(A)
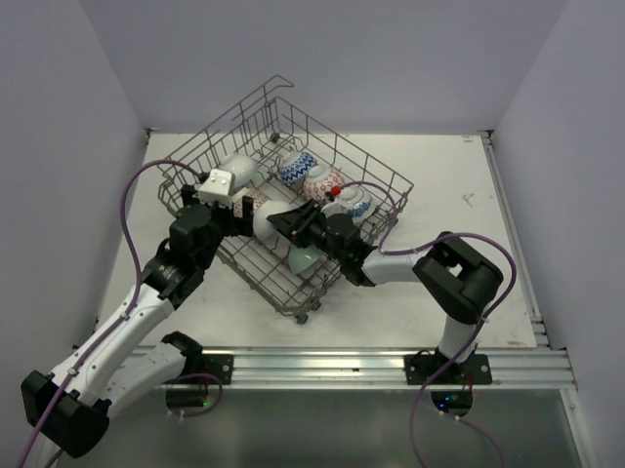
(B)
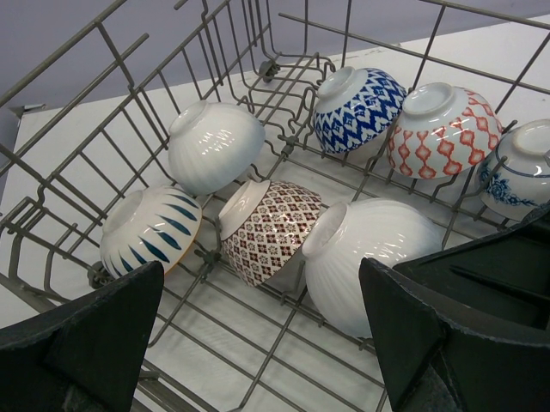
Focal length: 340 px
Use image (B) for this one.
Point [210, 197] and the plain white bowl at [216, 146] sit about 83 millimetres from each other.
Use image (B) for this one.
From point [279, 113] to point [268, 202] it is 261 millimetres.
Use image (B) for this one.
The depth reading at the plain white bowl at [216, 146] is 334 millimetres.
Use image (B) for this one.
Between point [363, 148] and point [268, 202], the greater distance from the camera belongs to point [363, 148].
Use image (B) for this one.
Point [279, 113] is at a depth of 487 millimetres.
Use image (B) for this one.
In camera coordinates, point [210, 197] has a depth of 398 millimetres.
